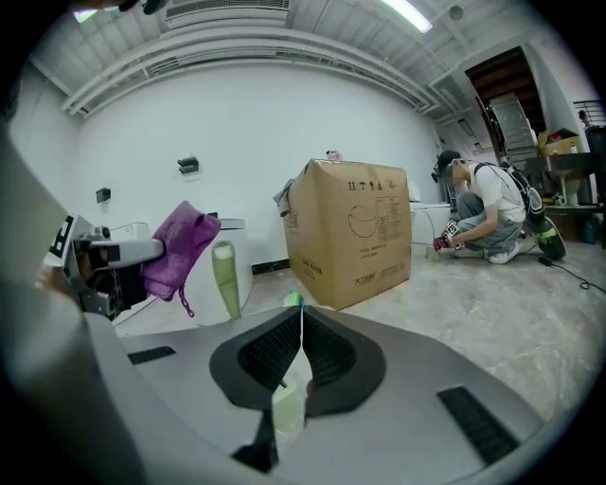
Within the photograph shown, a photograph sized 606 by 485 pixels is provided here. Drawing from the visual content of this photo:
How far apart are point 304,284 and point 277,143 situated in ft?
4.150

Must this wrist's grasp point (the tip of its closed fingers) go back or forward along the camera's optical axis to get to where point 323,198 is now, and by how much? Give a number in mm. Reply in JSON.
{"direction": "forward", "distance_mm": 412}

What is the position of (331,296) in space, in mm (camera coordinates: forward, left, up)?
(569, -115, -238)

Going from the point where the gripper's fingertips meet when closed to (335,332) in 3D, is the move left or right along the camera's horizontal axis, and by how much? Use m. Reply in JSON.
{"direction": "right", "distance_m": 0.024}

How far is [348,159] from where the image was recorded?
1423 mm

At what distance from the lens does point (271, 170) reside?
3.943 feet

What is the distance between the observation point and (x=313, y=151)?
51.28 inches

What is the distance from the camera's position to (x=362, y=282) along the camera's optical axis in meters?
0.587

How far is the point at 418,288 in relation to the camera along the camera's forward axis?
609 millimetres

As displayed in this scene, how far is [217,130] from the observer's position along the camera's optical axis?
40.12 inches

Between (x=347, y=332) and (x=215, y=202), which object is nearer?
(x=347, y=332)

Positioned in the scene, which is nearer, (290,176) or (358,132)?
(290,176)

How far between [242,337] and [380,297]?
72.4 cm

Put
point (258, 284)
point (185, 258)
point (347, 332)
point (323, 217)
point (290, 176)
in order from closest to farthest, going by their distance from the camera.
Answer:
point (347, 332) → point (185, 258) → point (323, 217) → point (258, 284) → point (290, 176)

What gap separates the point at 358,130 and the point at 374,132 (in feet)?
0.948

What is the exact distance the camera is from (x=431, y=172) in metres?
1.977

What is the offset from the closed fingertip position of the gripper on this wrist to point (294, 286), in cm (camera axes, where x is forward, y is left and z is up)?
(80.1, 5.5, -25.8)

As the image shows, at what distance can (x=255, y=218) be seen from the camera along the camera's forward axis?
120.0 centimetres

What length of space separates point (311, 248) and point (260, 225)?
0.719 m

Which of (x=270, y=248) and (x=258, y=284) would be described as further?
(x=270, y=248)

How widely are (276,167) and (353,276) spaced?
3.726 ft

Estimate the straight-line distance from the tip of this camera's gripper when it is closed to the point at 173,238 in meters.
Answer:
0.164

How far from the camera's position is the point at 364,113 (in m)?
1.473

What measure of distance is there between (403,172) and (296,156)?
969 mm

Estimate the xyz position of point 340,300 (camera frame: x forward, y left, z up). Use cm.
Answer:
(57.5, -15.5, -26.4)

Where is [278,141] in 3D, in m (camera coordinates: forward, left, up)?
(1.197, 0.244, 0.934)

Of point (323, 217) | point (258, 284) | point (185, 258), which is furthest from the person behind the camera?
point (258, 284)
